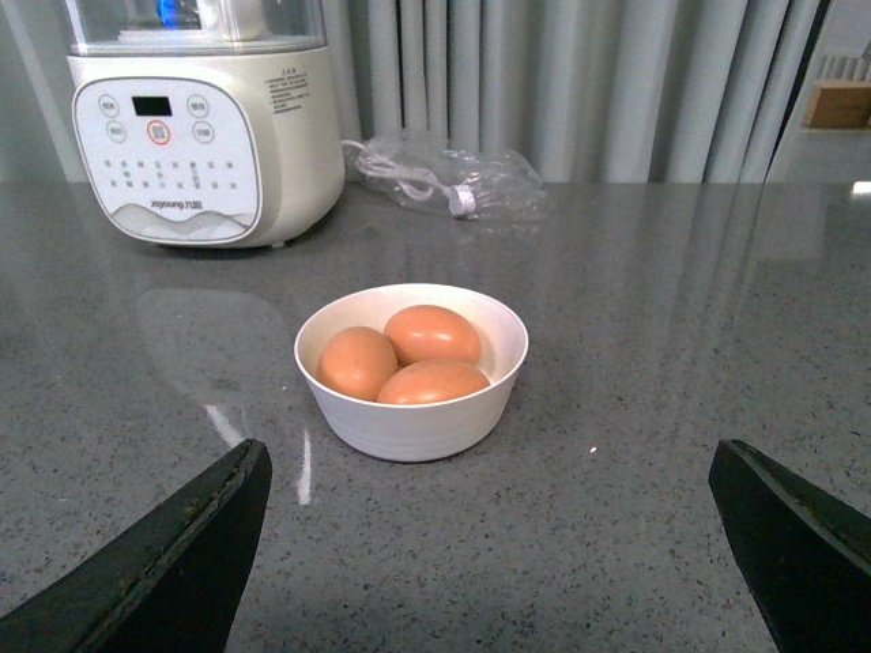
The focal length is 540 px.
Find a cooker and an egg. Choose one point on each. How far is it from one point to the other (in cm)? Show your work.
Cooker: pixel (204, 136), depth: about 41.2 cm
Egg: pixel (434, 335), depth: about 29.1 cm
Difference across the image: about 23.3 cm
Depth difference = 41.2 - 29.1 = 12.1 cm
Distance = sqrt(difference across the image^2 + depth difference^2) = sqrt(23.3^2 + 12.1^2) = 26.3 cm
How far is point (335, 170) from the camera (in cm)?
53.5
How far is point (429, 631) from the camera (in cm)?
19.1
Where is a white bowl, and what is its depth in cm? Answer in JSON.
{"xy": [408, 422], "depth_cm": 23.3}
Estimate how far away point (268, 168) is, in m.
0.433
